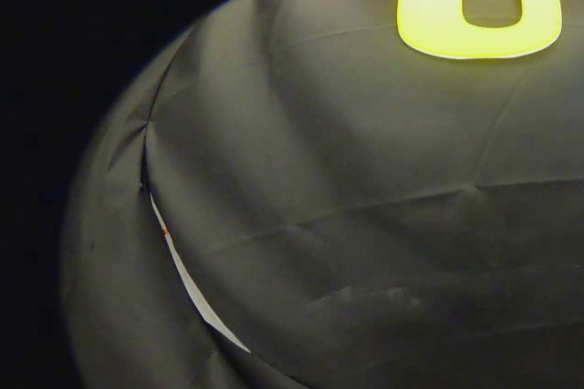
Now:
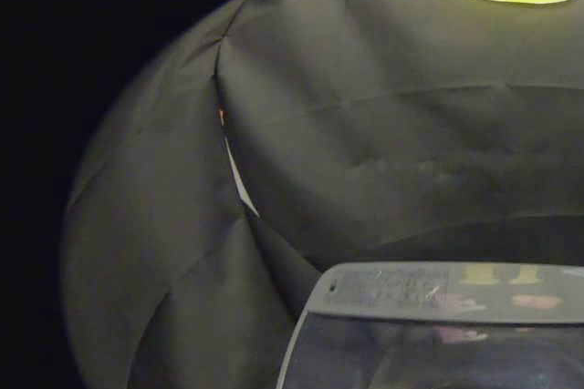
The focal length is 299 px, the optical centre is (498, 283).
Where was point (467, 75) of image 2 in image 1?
[428, 179]
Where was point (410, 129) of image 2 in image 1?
[370, 254]
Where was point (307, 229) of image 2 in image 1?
[284, 355]
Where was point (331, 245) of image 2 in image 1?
[312, 370]
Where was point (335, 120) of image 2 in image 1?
[284, 248]
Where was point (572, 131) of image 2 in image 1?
[559, 236]
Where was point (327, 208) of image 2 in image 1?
[298, 338]
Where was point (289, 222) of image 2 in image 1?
[264, 349]
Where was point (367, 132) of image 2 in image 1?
[323, 260]
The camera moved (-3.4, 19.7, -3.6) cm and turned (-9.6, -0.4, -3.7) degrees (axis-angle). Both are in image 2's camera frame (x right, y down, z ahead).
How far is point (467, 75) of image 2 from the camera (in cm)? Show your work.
In image 1: (428, 179)
Lens distortion: too large to triangulate
Estimated depth ≈ 44.3 cm
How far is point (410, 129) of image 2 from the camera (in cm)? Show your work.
In image 1: (370, 254)
Lens distortion: too large to triangulate
Estimated depth ≈ 49.7 cm
